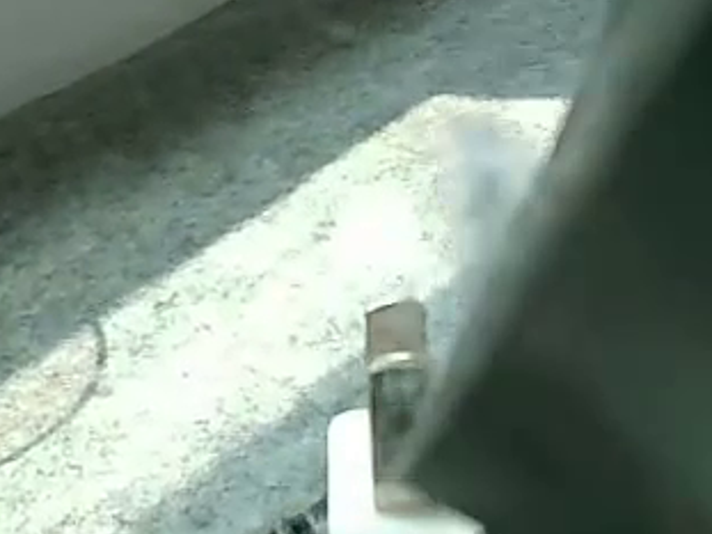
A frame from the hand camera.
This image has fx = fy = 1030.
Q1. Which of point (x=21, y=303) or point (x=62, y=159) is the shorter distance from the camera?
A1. point (x=21, y=303)

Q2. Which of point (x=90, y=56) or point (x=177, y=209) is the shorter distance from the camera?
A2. point (x=177, y=209)

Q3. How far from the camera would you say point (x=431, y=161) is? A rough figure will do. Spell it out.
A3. forty centimetres

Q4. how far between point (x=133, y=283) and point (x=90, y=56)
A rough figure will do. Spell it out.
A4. nineteen centimetres

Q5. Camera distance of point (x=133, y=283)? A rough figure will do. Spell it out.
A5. thirty-six centimetres

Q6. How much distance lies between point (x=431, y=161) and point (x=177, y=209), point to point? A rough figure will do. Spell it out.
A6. ten centimetres

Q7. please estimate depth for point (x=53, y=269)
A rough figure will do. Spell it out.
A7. thirty-eight centimetres

